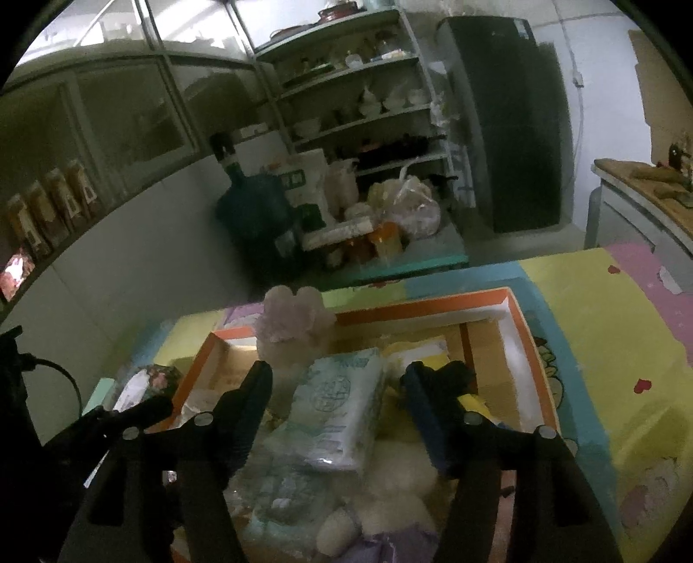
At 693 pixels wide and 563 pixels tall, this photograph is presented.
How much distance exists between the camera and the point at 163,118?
2.365ft

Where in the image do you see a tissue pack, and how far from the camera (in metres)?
[342, 412], 0.124 metres

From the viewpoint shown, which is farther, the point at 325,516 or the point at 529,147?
the point at 529,147

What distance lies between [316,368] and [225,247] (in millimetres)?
886

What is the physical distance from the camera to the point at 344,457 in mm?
101

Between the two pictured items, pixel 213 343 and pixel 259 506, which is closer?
pixel 259 506

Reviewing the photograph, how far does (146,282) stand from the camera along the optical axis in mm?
577

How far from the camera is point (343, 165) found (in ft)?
3.91

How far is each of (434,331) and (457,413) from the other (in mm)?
138

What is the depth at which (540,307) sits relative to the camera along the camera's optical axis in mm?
187

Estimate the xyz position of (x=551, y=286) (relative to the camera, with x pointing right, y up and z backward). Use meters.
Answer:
(0.201, 0.009, -0.198)

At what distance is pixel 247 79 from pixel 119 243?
164.7 centimetres

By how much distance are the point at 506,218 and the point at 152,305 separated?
1959 millimetres

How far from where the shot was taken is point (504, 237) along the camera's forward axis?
1.55 metres

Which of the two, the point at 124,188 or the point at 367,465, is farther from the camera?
the point at 124,188

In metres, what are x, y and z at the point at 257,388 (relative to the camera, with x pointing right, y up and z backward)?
(-0.033, -0.036, -0.098)

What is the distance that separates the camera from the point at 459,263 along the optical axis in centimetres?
76.4

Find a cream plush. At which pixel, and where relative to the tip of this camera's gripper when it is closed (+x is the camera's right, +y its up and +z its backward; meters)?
(390,498), offset (0.021, -0.056, 0.034)

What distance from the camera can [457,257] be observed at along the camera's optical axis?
753 mm
